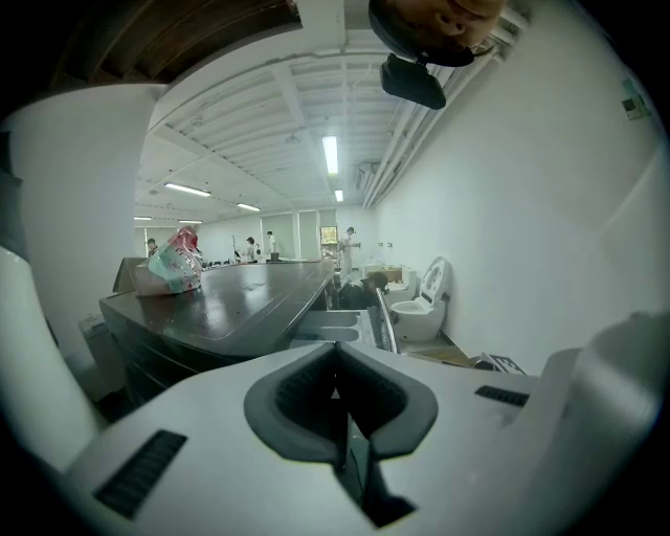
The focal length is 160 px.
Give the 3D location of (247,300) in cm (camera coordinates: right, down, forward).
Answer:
(-14.4, 5.9, 24.6)

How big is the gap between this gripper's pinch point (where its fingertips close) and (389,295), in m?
2.55

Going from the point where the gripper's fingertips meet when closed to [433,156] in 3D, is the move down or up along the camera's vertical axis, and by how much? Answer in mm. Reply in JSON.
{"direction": "up", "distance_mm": 1579}

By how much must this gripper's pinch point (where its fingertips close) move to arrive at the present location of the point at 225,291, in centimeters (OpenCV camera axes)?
(-24.1, 0.2, 19.4)

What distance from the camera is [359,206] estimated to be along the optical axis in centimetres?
486.8

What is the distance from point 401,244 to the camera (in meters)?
3.44

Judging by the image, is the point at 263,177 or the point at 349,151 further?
the point at 263,177

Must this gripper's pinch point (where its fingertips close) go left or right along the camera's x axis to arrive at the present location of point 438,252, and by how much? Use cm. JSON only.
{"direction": "right", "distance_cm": 144.5}

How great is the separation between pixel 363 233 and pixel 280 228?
260.4cm

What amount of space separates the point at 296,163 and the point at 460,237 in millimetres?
3320

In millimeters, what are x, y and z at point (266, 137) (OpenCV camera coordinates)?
(-1068, -2070, 2026)

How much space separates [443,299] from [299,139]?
9.301ft

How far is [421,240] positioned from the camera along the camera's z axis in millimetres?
2453

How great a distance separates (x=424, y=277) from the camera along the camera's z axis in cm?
200.0

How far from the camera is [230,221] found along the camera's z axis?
430.7 cm

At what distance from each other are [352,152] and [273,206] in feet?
9.29

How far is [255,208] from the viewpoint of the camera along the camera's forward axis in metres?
4.34

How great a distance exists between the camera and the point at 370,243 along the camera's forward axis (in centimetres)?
497.3

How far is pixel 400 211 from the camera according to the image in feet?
10.97

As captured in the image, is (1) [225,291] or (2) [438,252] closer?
(1) [225,291]

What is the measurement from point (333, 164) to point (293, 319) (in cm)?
304.5

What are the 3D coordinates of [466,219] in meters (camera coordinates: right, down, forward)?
(1.398, -0.493, 1.341)

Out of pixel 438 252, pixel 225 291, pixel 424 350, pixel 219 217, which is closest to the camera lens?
pixel 225 291

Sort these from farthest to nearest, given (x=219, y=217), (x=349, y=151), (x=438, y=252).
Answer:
1. (x=219, y=217)
2. (x=349, y=151)
3. (x=438, y=252)

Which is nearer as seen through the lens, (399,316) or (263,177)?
(399,316)

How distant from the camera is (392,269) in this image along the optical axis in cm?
294.5

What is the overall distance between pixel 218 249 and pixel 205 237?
2.085 ft
